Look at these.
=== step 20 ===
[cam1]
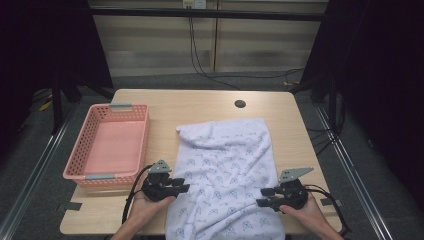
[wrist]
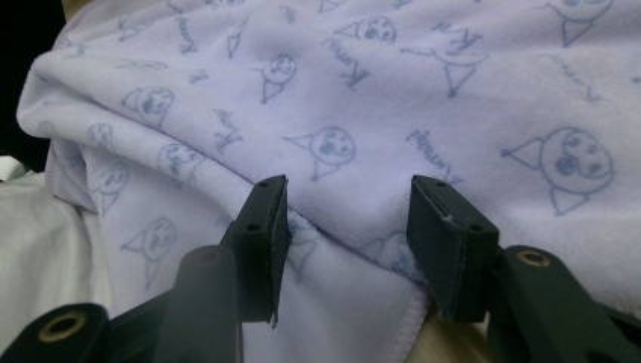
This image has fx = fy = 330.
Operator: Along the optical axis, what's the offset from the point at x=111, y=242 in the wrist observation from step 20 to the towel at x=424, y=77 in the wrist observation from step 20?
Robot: -30 millimetres
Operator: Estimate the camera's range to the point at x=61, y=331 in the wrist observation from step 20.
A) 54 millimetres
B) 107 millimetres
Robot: A
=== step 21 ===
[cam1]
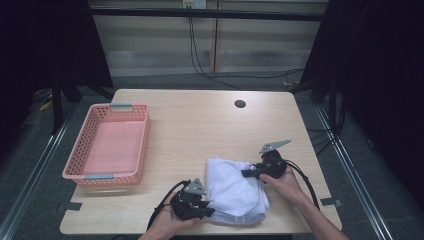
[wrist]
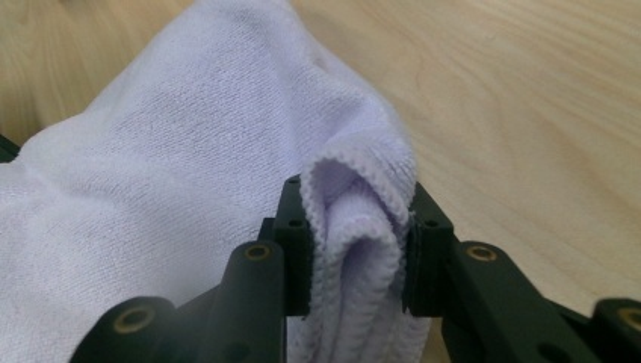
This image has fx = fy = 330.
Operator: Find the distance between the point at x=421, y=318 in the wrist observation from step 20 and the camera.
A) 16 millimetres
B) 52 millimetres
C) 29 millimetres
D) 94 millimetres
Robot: D
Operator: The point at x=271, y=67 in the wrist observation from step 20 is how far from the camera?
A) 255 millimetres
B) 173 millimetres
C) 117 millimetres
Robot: B
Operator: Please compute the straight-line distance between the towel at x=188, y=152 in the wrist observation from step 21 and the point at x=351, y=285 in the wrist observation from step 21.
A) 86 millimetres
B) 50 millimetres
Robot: A
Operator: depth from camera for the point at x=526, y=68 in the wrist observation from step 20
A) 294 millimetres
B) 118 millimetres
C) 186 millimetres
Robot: B
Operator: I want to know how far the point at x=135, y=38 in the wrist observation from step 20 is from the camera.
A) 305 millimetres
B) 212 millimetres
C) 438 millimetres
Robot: B
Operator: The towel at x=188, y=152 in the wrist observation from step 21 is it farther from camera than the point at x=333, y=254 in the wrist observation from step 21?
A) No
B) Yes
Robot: B
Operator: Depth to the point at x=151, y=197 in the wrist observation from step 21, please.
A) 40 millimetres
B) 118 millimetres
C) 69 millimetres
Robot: B
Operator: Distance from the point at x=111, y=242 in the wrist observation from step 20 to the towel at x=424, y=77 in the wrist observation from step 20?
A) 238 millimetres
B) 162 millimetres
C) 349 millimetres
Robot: B
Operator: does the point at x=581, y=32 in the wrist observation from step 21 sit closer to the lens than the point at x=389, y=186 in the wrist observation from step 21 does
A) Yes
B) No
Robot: B
